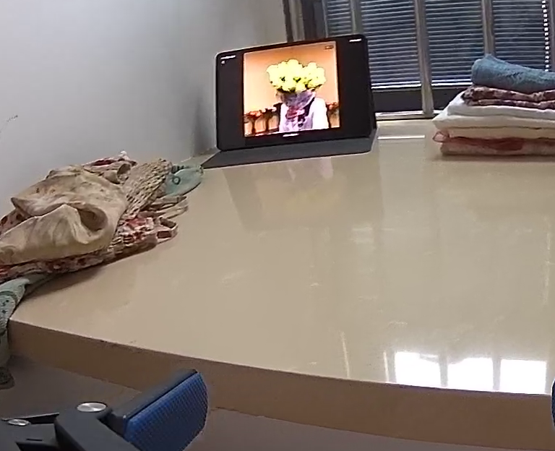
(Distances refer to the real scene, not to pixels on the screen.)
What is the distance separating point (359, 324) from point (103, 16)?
67.8 cm

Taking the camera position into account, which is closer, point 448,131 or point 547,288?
point 547,288

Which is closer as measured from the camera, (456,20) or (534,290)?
(534,290)

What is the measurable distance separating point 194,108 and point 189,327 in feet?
2.293

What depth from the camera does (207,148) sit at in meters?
1.073

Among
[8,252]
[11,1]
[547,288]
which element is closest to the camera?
[547,288]

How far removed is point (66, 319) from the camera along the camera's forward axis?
1.461 ft

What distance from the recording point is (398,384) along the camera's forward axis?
0.291 meters

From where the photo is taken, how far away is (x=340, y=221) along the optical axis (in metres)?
0.555

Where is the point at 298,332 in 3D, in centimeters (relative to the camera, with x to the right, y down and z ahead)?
(1.4, 7.4, 36.6)

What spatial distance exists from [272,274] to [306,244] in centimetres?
6.3

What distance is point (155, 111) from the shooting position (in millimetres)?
925

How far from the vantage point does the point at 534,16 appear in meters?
0.918

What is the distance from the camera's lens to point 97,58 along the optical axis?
0.789 meters

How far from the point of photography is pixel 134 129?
0.880 meters

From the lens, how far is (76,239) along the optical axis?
1.709 ft

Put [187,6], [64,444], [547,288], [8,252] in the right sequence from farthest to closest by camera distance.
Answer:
1. [187,6]
2. [8,252]
3. [547,288]
4. [64,444]

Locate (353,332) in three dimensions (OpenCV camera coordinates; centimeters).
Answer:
(5.0, 7.2, 35.3)

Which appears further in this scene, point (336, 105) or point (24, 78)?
point (336, 105)

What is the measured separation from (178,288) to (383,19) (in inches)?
32.69

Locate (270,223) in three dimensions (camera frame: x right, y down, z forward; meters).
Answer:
(-0.008, -0.002, 0.585)

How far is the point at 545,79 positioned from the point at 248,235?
1.559 ft

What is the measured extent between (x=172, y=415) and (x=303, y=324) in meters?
0.265
